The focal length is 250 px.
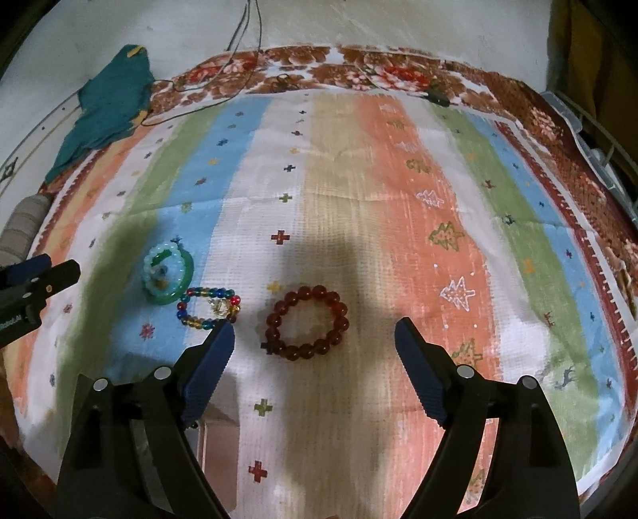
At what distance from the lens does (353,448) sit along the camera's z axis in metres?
0.149

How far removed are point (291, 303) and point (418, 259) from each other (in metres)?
0.138

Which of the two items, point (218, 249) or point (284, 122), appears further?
point (284, 122)

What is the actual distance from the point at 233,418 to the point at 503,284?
0.308 m

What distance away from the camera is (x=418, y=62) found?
1.852 feet

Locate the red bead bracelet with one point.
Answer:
(307, 322)

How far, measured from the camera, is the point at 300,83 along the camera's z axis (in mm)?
539

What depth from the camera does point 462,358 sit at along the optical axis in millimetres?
187

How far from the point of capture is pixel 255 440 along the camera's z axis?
0.504 ft

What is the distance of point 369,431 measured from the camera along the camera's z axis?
157 mm

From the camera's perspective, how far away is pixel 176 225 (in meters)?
0.284

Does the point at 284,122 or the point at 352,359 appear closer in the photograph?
the point at 352,359

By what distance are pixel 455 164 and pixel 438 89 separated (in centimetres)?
39.9

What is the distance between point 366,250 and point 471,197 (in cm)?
19.5

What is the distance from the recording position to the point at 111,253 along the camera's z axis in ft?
0.856

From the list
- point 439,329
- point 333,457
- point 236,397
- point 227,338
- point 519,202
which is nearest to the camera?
point 227,338

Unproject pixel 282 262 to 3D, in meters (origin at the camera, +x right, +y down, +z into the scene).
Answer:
(-0.036, 0.002, 0.245)

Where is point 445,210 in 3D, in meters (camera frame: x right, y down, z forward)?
(0.161, -0.064, 0.279)
